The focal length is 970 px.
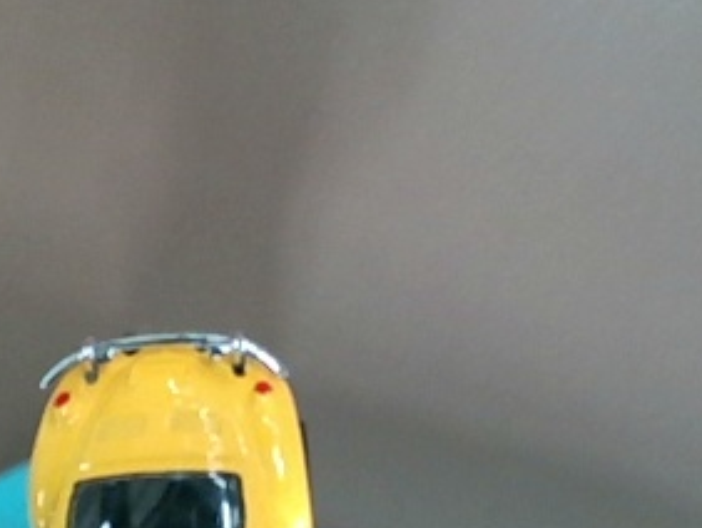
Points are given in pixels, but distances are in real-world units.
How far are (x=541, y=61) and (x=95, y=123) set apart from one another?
141 millimetres

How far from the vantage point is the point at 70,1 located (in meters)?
0.30

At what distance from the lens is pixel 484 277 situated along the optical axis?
0.31 metres

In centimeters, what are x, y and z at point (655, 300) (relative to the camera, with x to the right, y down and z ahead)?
(9.5, 1.2, 31.4)

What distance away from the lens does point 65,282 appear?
1.014ft

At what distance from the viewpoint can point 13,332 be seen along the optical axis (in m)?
0.31

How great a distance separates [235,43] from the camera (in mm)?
305

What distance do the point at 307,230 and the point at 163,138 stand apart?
0.06 m

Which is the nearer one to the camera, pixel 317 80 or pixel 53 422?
pixel 53 422

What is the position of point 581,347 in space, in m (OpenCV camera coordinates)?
(0.072, 0.027, 0.314)

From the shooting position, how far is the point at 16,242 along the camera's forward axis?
308mm

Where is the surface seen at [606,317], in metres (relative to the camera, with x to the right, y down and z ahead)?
(0.080, 0.017, 0.314)

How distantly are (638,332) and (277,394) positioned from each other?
0.616ft

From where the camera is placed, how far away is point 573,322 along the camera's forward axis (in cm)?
31.4

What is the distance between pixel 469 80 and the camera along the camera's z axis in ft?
1.01

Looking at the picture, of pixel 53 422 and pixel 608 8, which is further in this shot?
pixel 608 8

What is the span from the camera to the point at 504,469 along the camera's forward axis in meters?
0.32

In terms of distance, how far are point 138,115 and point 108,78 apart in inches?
0.60

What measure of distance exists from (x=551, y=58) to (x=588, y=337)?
0.288 feet

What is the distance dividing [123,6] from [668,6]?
168 millimetres
